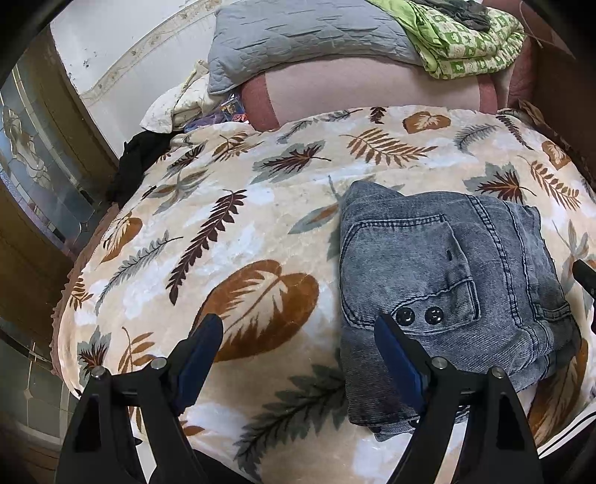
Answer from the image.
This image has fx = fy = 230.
Checking: how far is the blanket at pixel [231, 208] from the pants at pixel [446, 283]? Measure in centimeters.
Answer:
32.3cm
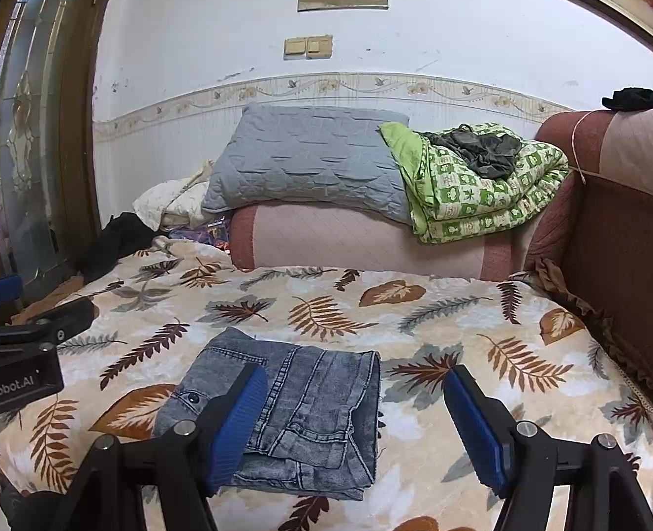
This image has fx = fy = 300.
Checking: how far is the leaf-print blanket at pixel [494, 382] from the folded pants at pixel [308, 407]? Measure in centimeters.
Answer:
28.6cm
